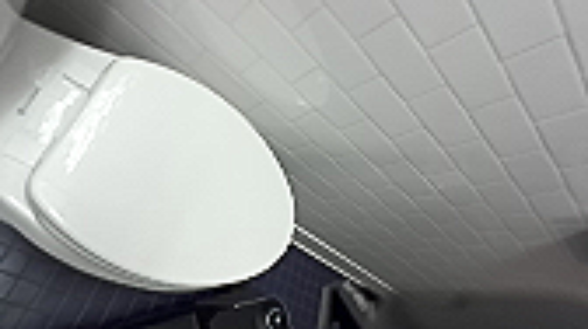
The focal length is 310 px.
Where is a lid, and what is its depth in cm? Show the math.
Position in the image: (180, 141)
Edge pixels: (79, 120), (271, 262)
Size in pixels = sqrt((271 - 79)^2 + (262 - 120)^2) = 239 px
Actual size ≈ 39.9 cm
Distance = focal length * actual size / size in pixels = 310 * 39.9 / 239 = 51.8 cm
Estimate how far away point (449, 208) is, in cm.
79.9
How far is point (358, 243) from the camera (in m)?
1.146
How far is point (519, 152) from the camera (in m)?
0.585
